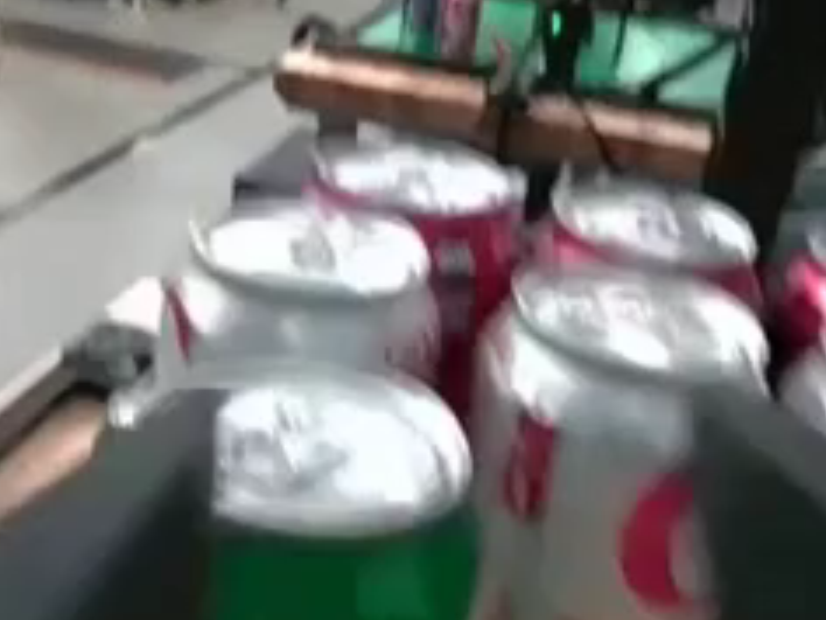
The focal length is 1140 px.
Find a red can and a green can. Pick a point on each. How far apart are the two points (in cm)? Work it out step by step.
Red can: pixel (624, 222), depth: about 30.4 cm
Green can: pixel (344, 464), depth: about 17.2 cm
Difference across the image: about 8.3 cm
Depth difference = 30.4 - 17.2 = 13.2 cm
Straight-line distance = sqrt(difference across the image^2 + depth difference^2) = sqrt(8.3^2 + 13.2^2) = 15.6 cm
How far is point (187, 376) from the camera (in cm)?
24.5
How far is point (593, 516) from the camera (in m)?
0.226
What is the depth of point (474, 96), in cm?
168.3
